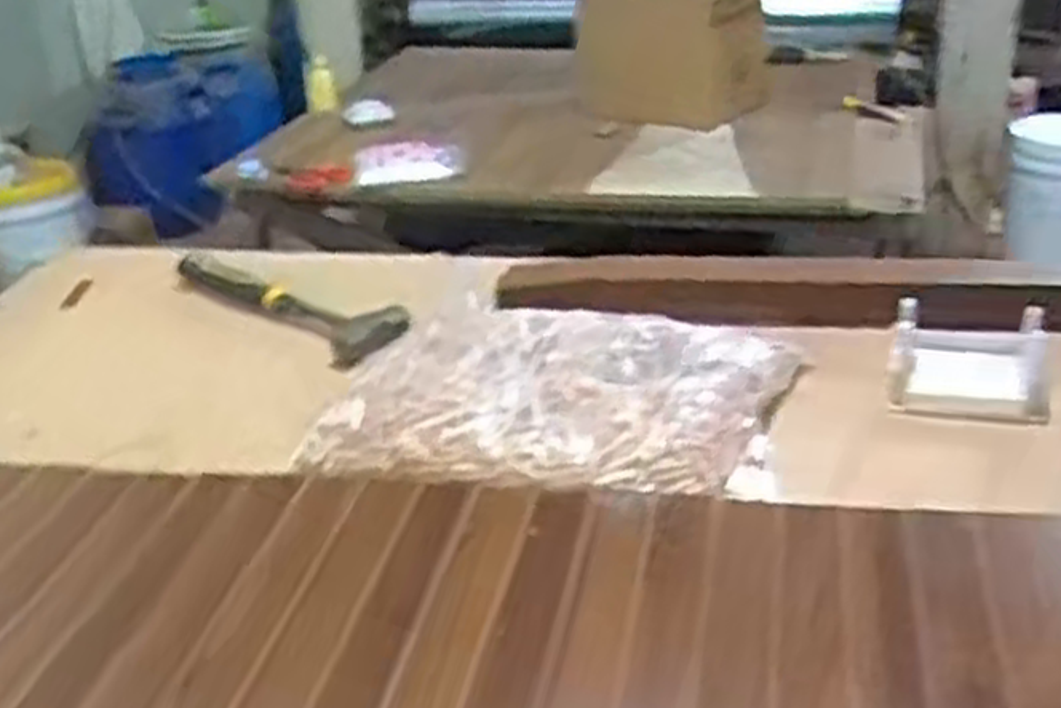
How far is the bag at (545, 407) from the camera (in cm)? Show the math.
Opposite edges: (347, 382), (775, 410)
True size ≈ 31.9 cm
Size in the image = √((775 - 347)² + (410 - 382)²) = 429 px
Focal length ≈ 1190 px
Depth = focal length × true size / size in the image = 1190 × 31.9 / 429 = 88.5 cm
